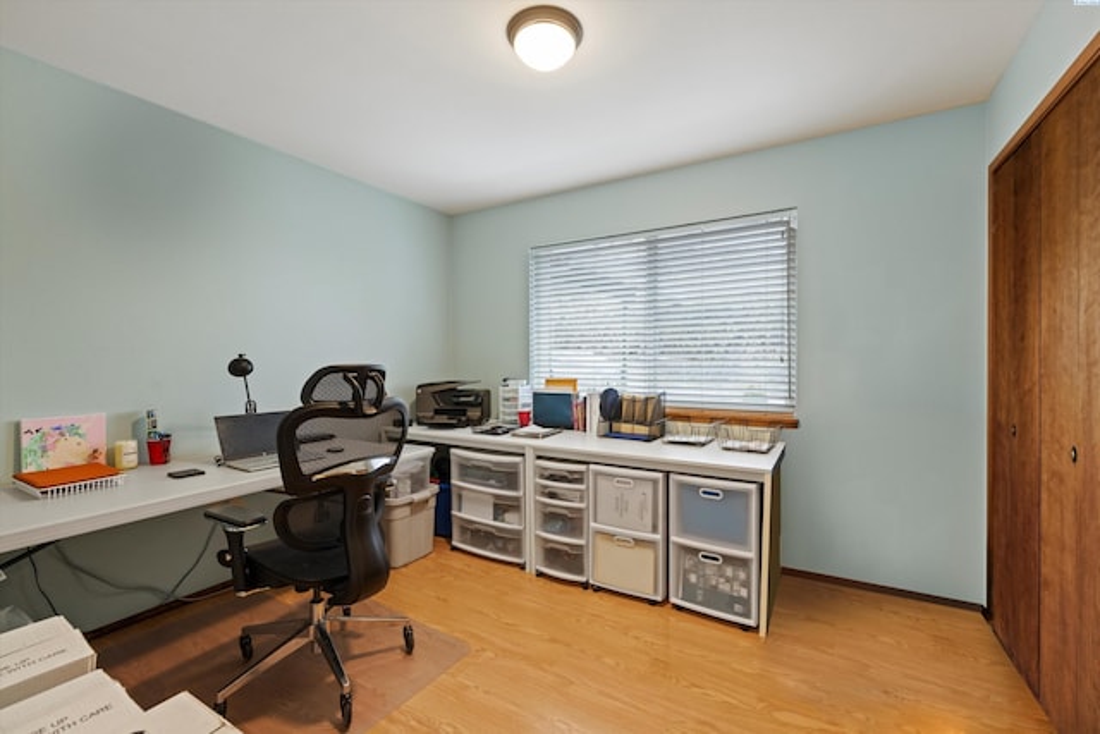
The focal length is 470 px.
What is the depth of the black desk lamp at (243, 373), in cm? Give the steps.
Edge pixels: (234, 357), (256, 411)
Actual span ~ 29.5 cm
Span in the image = sqrt((256 - 234)**2 + (411 - 357)**2) = 58 px
Distance from the camera = focal length * actual span / span in the image = 470 * 29.5 / 58 = 239.1 cm
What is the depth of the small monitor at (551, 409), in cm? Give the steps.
Edge pixels: (531, 409), (574, 409)
Actual span ~ 29.0 cm
Span in the image = 574 - 531 = 43 px
Distance from the camera = focal length * actual span / span in the image = 470 * 29.0 / 43 = 317.0 cm
